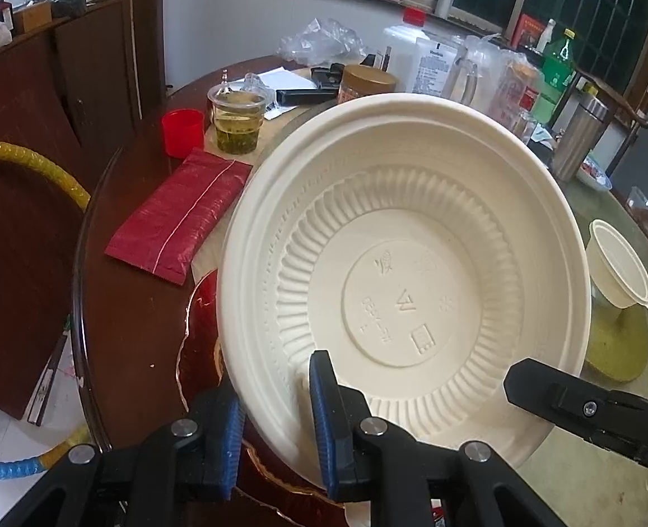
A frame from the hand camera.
| distance from camera to pixel (8, 384) | 65.0 cm. |
| depth at pixel (201, 223) | 29.5 cm. |
| pixel (119, 254) depth estimate | 26.4 cm. |
| point-to-point distance pixel (358, 5)–pixel (8, 384) | 196.0 cm. |
| distance camera to pixel (138, 49) | 120.0 cm. |
| pixel (502, 304) or pixel (358, 5) in front | Pixel (502, 304). |
| depth at pixel (455, 352) | 14.8 cm. |
| pixel (138, 49) / pixel (502, 304) distance | 172.4 cm. |
